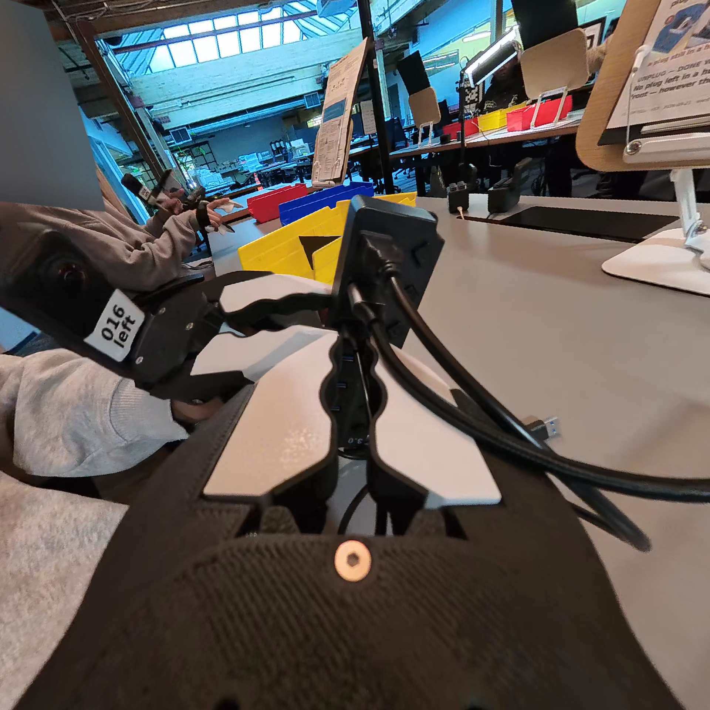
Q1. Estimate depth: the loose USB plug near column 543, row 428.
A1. 22.8 cm

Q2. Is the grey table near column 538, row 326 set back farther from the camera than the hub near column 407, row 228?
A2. yes

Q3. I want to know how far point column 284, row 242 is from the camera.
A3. 59.9 cm

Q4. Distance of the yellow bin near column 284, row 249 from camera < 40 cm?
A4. no

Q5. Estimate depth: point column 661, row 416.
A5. 22.0 cm

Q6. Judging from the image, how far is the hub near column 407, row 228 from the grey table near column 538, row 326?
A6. 27.2 cm

